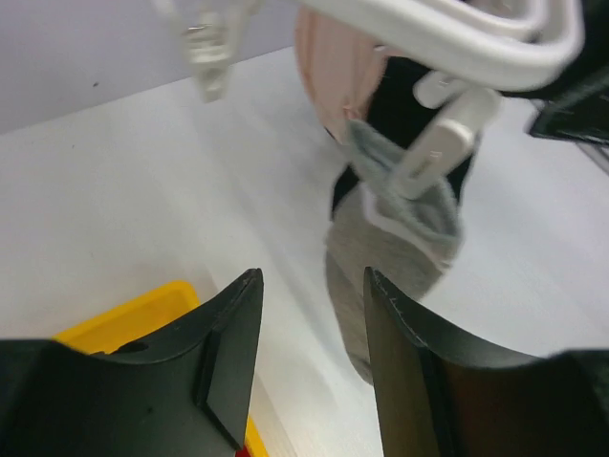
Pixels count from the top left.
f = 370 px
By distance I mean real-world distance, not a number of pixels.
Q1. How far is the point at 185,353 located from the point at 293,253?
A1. 454 millimeters.

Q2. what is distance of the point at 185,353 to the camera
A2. 67 millimeters.

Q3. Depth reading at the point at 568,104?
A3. 149 millimeters.

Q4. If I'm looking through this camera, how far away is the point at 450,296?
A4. 514 millimeters.

